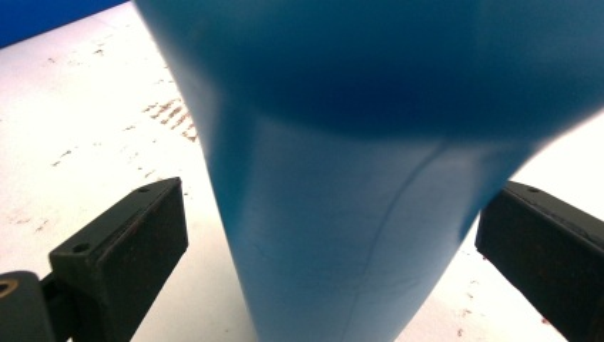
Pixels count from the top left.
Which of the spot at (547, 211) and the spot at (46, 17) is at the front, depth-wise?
The spot at (547, 211).
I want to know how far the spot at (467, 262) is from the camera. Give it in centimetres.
17.4 cm.
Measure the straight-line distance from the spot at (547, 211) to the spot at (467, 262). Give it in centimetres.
11.3 cm.
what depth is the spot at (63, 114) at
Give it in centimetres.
24.7 cm.
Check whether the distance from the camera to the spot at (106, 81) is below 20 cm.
Nope.
